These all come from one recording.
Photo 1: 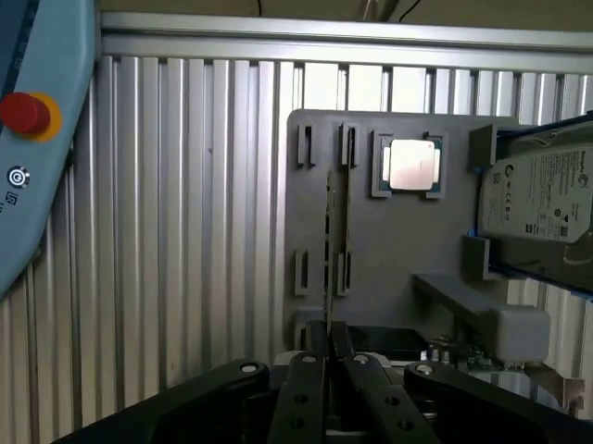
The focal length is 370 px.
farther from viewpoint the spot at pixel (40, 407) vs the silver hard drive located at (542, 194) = spot at pixel (40, 407)
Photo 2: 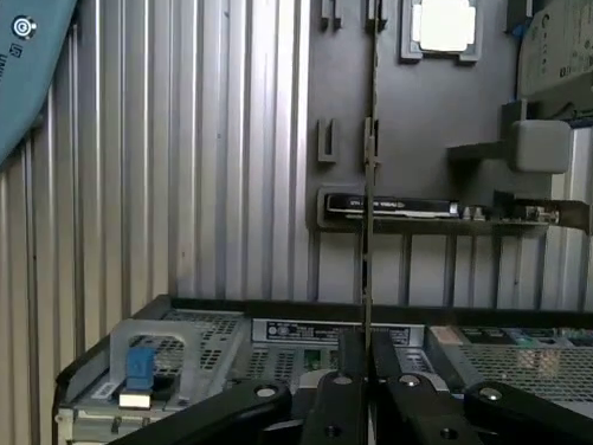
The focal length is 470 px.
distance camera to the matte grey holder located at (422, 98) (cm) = 37.6
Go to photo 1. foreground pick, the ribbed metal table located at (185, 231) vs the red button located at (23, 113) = red button
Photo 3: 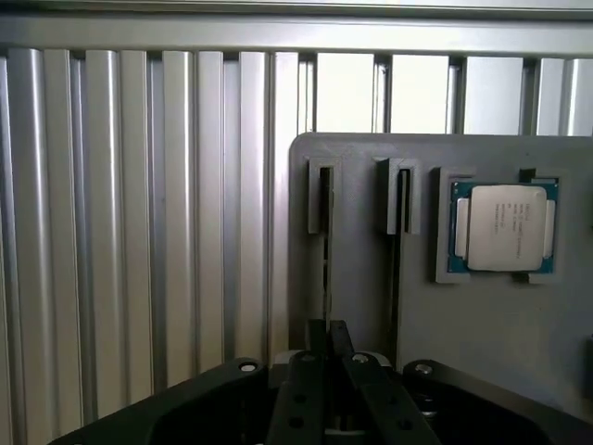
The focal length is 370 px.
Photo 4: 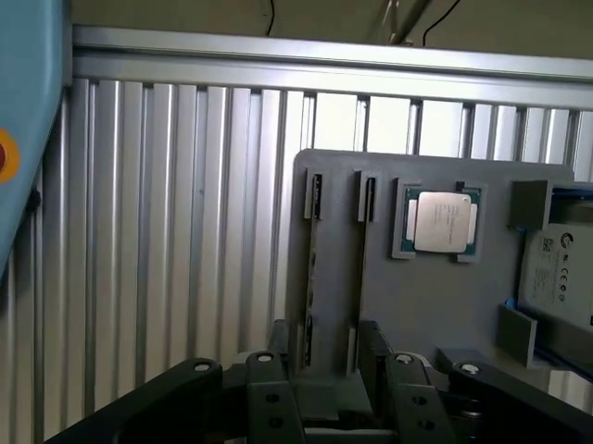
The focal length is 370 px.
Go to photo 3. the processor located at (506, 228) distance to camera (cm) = 17.7
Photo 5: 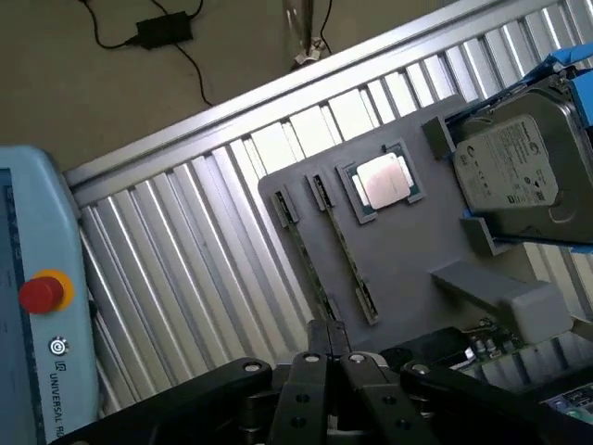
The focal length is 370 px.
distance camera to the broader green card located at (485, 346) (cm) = 27.8
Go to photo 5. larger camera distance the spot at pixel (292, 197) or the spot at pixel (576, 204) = spot at pixel (292, 197)
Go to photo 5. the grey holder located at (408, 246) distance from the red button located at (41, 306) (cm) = 31.5
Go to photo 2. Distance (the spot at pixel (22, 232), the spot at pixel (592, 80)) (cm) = 44.3
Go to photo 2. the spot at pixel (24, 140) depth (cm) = 39.8
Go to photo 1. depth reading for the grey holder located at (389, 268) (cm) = 33.1
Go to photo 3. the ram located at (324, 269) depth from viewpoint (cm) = 19.2
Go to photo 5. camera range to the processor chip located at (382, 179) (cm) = 32.3
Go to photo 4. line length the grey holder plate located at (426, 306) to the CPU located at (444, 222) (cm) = 6.6
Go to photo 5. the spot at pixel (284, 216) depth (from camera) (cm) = 31.5
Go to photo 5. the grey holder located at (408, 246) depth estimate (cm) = 33.9
